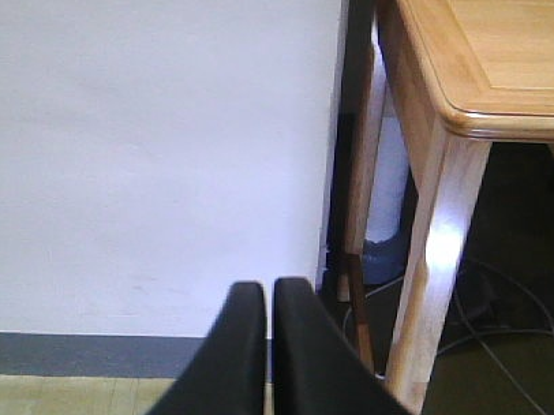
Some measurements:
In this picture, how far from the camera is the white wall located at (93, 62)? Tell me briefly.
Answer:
Roughly 82.1 cm from the viewpoint.
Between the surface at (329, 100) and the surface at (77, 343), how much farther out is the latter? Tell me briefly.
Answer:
It's 30.0 cm farther away.
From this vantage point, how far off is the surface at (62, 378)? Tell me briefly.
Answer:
Depth: 119.7 cm.
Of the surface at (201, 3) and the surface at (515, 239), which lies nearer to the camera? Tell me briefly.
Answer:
The surface at (201, 3) is the nearer one.
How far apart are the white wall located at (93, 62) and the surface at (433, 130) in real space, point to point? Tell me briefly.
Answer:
Best guess: 44.6 cm.
